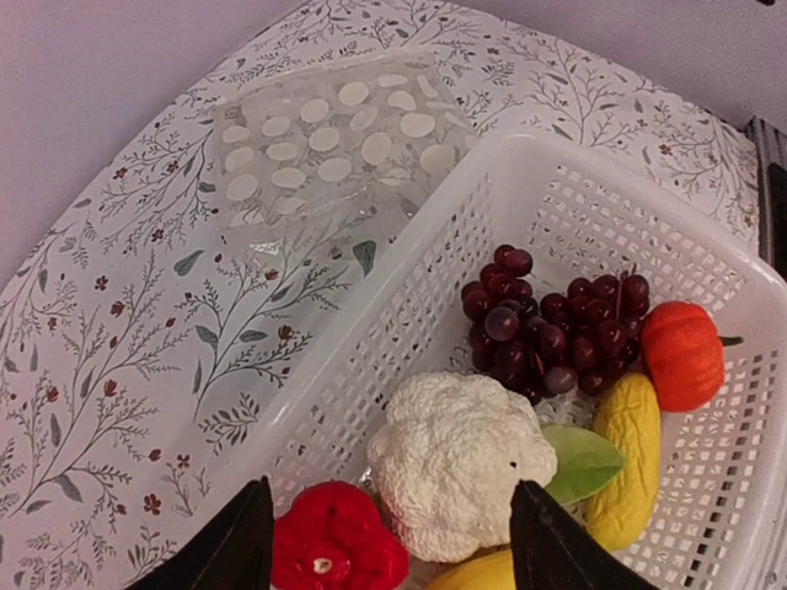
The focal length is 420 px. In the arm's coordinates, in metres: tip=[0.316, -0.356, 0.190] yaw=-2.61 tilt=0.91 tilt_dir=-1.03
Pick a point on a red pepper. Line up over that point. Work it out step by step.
Red pepper: pixel (335, 543)
Where the gripper would land: (395, 492)
Gap right in the picture ≈ -0.028 m
Gap up in the picture ≈ -0.025 m
Picture right, in the arm's axes = (cos(yaw), sin(yaw)) = (cos(-2.61), sin(-2.61)) = (-0.862, -0.507)
Picture up, in the arm's axes = (-sin(yaw), cos(yaw)) = (0.507, -0.862)
Move = gap right × picture right + gap up × picture up = -0.028 × (-0.862, -0.507) + (-0.025) × (0.507, -0.862) = (0.011, 0.036) m
Target = tip + move = (0.316, -0.356) + (0.011, 0.036) = (0.327, -0.320) m
Length of the move = √(0.011² + 0.036²) = 0.038 m
Lined up already (within 0.02 m)? 0.038 ≥ 0.02, so no
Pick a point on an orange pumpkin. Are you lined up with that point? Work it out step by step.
Orange pumpkin: pixel (681, 343)
Where the gripper would land: (395, 492)
Gap right in the picture ≈ 0.180 m
Gap up in the picture ≈ 0.070 m
Picture right, in the arm's axes = (cos(yaw), sin(yaw)) = (cos(-2.61), sin(-2.61)) = (-0.862, -0.507)
Picture up, in the arm's axes = (-sin(yaw), cos(yaw)) = (0.507, -0.862)
Move = gap right × picture right + gap up × picture up = 0.180 × (-0.862, -0.507) + 0.070 × (0.507, -0.862) = (-0.120, -0.152) m
Target = tip + move = (0.316, -0.356) + (-0.120, -0.152) = (0.196, -0.508) m
Length of the move = √((-0.120)² + (-0.152)²) = 0.194 m
Lined up (within 0.02 m)? 0.194 ≥ 0.02, so no
